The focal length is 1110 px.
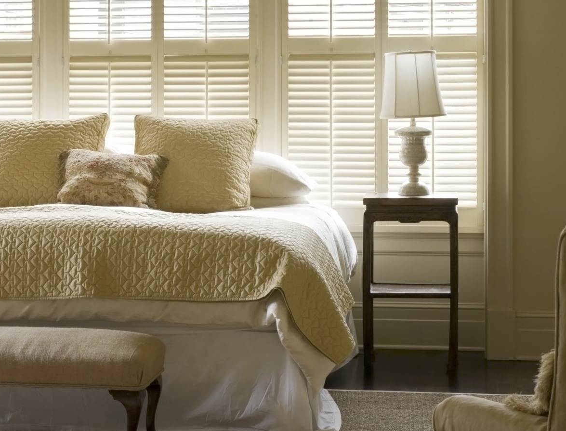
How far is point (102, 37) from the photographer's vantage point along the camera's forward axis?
571 cm

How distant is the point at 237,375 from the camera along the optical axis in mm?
3951

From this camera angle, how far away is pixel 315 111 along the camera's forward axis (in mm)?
5646

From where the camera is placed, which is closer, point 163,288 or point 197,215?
point 163,288

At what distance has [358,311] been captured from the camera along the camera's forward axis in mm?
5646

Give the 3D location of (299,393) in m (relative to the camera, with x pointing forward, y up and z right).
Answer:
(3.90, -0.61, 0.05)

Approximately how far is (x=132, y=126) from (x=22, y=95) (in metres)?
0.63

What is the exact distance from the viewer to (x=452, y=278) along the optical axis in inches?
202

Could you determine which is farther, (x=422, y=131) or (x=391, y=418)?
(x=422, y=131)

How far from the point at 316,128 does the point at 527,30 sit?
3.72ft

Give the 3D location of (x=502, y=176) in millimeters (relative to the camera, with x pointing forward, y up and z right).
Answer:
(5522, 193, 1066)

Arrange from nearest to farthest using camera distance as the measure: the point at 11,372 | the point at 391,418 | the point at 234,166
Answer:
the point at 11,372 → the point at 391,418 → the point at 234,166

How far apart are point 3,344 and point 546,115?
3.08m

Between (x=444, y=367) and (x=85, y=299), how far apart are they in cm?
202

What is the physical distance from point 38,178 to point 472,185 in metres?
2.15

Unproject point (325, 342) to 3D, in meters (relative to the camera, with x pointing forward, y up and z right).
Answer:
(3.79, -0.42, 0.14)

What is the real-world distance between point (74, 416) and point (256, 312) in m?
0.77

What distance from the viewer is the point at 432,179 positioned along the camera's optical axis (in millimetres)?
5608

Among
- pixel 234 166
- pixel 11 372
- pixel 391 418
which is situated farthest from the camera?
pixel 234 166

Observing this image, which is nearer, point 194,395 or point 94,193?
point 194,395

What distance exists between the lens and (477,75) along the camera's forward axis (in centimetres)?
558

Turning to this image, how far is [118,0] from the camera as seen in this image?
570cm

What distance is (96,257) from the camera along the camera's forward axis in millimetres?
3843
